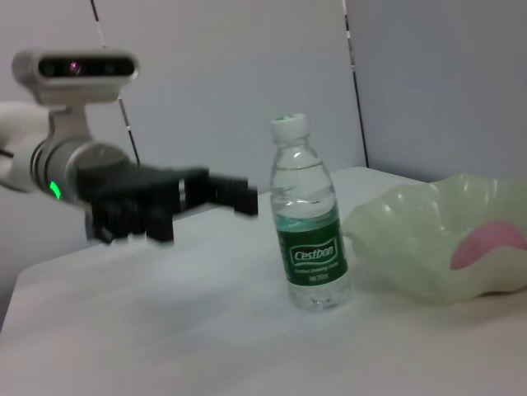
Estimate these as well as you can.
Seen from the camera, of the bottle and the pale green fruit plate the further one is the pale green fruit plate.
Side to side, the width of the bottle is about fifty-seven millimetres.
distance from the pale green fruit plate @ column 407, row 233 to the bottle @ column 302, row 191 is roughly one hundred seventy-three millimetres
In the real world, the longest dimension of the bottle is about one hundred seventy-five millimetres.
